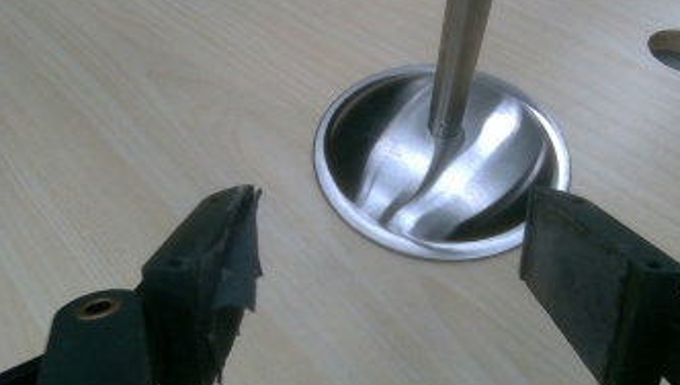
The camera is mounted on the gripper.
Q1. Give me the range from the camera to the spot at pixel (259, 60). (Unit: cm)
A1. 31.3 centimetres.

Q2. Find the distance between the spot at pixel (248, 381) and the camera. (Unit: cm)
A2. 19.7 centimetres.

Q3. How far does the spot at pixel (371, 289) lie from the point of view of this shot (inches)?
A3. 8.5 inches.

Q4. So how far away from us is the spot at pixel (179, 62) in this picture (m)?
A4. 0.318 metres.

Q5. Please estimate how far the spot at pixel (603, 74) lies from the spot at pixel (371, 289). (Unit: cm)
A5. 21.6 centimetres.

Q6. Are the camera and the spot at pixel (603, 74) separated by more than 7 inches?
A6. Yes.

